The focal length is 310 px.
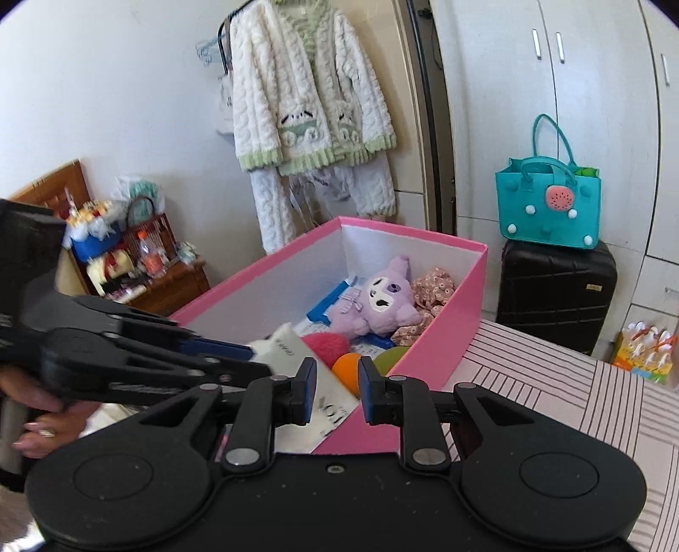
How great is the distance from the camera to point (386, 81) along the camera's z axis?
987mm

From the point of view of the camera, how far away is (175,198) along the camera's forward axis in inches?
49.68

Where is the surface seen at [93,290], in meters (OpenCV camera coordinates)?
(-0.946, -0.018, 0.984)

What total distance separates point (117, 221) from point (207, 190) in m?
0.49

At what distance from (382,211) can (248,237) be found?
0.72 metres

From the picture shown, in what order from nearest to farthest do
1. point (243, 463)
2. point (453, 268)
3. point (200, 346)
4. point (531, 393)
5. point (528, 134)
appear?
point (243, 463)
point (200, 346)
point (531, 393)
point (453, 268)
point (528, 134)

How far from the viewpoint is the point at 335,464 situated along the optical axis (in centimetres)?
5.7

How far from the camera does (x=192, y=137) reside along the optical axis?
1213 mm

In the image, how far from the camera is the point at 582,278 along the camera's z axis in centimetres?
64.3

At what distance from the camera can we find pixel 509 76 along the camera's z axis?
65.6 cm

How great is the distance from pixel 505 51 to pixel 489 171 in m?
0.41

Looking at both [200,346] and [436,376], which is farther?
[436,376]

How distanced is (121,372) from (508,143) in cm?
103.9

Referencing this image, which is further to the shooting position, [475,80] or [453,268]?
[475,80]

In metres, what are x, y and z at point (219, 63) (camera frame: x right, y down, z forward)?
(-0.536, -1.074, 1.109)

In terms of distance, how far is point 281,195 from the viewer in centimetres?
98.7

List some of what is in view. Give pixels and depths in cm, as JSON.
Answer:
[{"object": "black suitcase", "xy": [556, 297], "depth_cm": 71.5}]

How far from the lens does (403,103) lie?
1.01 metres
